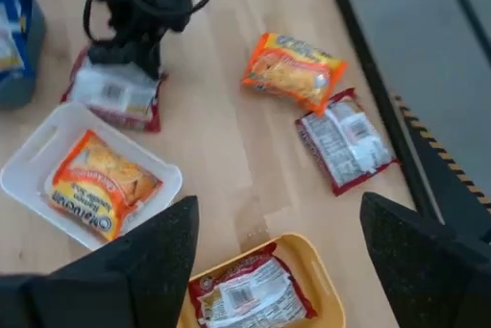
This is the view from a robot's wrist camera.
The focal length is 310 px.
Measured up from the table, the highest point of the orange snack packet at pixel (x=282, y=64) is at 53 millimetres.
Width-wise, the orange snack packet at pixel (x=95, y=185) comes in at 123 millimetres.
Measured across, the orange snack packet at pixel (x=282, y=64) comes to 143 millimetres.
